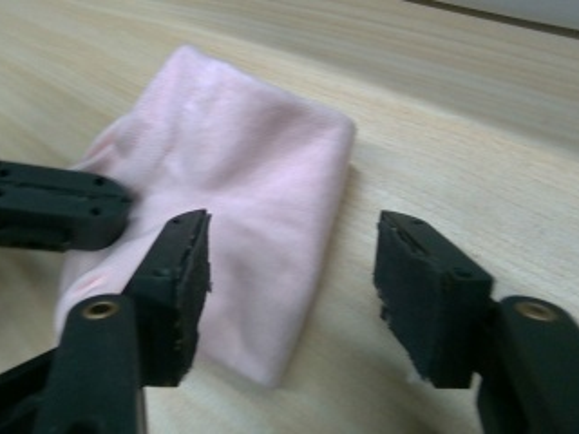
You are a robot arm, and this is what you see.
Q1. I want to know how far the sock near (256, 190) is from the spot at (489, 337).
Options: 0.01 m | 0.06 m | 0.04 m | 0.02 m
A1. 0.06 m

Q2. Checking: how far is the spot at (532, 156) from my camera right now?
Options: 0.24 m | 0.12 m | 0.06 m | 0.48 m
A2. 0.12 m

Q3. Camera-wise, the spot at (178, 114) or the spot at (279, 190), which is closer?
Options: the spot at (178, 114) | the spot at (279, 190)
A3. the spot at (279, 190)

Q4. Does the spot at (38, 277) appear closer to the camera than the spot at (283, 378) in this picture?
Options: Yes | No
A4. No

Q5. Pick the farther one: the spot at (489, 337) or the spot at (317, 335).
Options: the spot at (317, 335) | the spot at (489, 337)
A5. the spot at (317, 335)

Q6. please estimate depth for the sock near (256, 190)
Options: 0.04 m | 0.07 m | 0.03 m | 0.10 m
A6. 0.10 m

